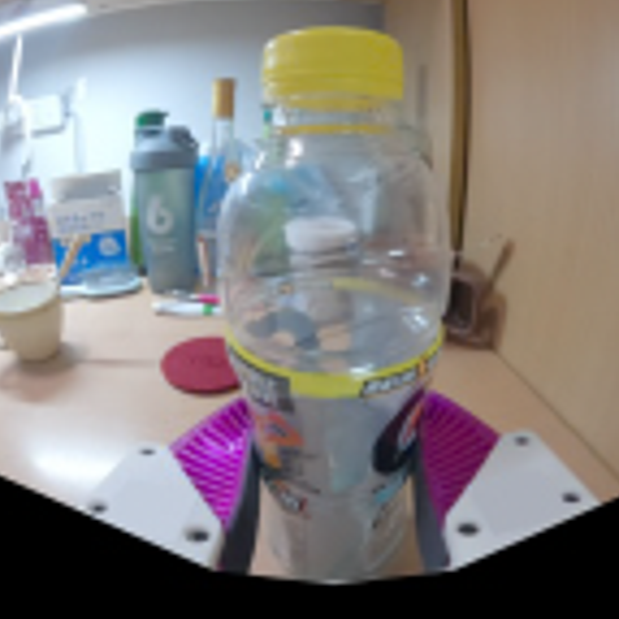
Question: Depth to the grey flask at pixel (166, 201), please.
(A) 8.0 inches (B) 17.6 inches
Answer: B

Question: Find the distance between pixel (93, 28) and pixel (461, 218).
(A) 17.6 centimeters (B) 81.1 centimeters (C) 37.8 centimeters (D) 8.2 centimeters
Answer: B

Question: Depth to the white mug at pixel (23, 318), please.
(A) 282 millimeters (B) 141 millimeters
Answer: A

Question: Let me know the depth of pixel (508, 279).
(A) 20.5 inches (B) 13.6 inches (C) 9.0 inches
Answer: B

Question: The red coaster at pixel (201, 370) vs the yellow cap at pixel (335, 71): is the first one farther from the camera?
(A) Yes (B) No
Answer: A

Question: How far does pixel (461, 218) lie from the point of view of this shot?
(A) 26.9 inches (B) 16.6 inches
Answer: B

